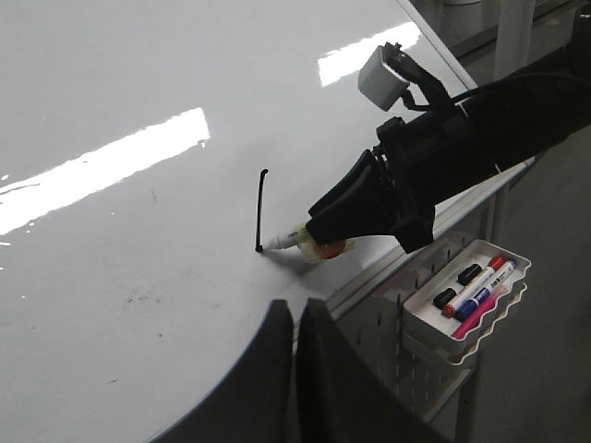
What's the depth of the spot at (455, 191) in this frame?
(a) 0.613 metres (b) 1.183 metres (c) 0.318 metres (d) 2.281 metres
(c) 0.318 metres

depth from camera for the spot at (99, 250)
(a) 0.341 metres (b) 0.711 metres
(a) 0.341 metres

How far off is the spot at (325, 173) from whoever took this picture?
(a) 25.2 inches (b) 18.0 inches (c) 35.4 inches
(b) 18.0 inches

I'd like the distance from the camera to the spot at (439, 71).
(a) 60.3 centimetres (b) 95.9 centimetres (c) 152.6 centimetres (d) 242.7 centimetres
(a) 60.3 centimetres

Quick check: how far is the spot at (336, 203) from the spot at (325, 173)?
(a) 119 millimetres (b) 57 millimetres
(a) 119 millimetres

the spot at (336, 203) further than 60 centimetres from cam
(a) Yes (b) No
(b) No

